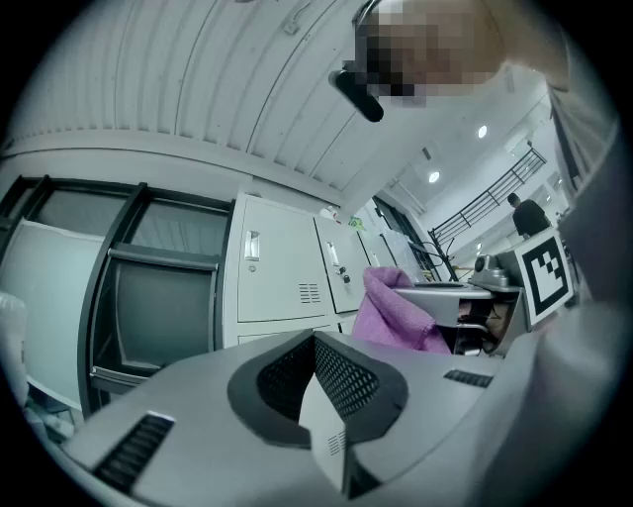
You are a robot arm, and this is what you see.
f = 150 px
Q1. Quick one: depth of the surface at (225,198) (feet)? Number only.
A1. 4.2

Q2. What's farther from the viewpoint: the surface at (443,239) or the surface at (255,227)?
A2. surface at (443,239)

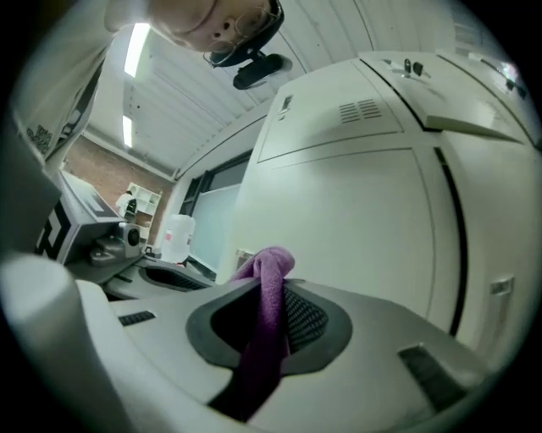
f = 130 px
Q3. Quick one: depth of the surface at (335,148) (feet)? Number only.
A3. 0.5

Q4. What's farther from the viewpoint: the surface at (185,192) or the surface at (374,287)?
A4. surface at (185,192)

